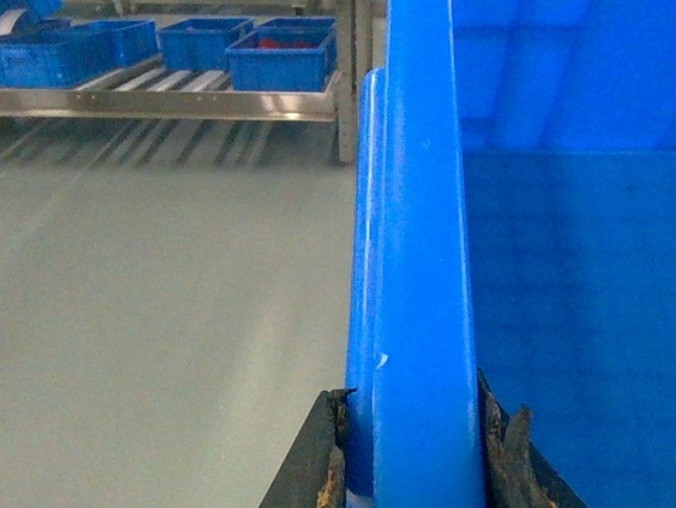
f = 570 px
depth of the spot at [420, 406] 8.3 cm.
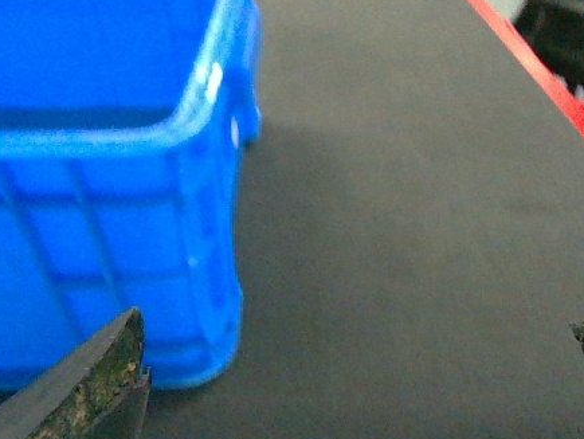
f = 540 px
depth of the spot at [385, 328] 34.1 cm.
